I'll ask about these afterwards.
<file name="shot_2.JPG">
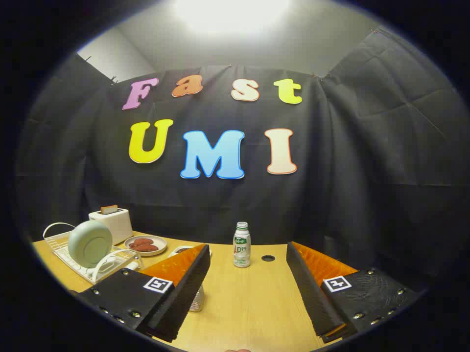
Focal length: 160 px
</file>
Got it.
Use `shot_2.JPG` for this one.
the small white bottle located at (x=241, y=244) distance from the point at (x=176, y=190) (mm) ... 531
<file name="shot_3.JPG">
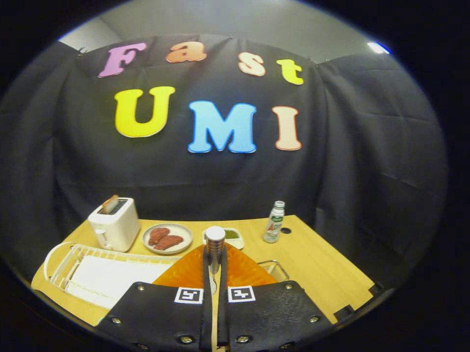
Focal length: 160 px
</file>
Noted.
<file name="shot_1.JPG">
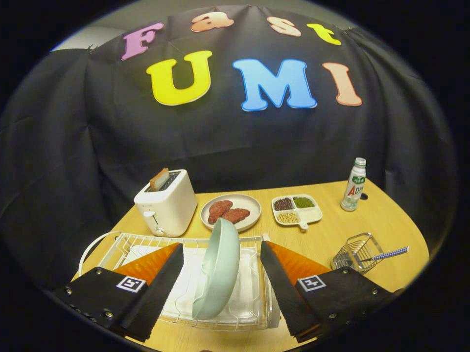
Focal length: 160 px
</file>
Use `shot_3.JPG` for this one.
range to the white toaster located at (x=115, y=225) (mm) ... 369
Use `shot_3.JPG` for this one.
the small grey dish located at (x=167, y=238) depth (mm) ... 521
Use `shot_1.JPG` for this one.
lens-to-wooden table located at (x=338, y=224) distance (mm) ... 384
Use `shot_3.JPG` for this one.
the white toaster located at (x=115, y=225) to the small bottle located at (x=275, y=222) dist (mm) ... 545
